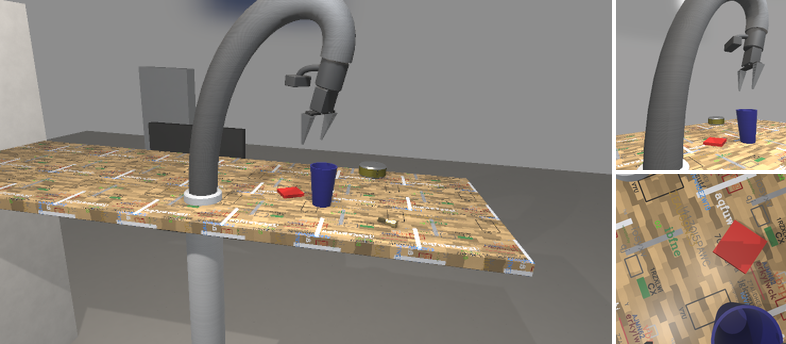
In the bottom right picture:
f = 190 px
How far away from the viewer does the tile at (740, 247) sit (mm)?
Roughly 270mm from the viewpoint.
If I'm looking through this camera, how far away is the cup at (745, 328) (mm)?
259mm.
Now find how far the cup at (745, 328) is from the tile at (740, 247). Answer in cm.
My estimate is 11.2cm.
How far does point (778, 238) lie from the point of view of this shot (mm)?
Looks like 278mm.
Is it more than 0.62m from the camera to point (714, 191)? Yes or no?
No
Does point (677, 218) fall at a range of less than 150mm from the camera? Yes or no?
No
